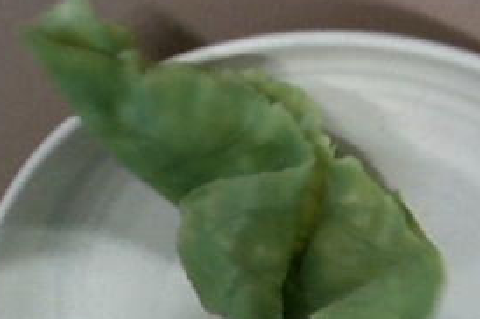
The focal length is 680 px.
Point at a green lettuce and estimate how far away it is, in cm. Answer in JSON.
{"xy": [291, 237], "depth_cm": 14.8}
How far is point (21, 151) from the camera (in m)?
0.192
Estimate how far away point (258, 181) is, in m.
0.146
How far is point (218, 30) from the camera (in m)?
0.173
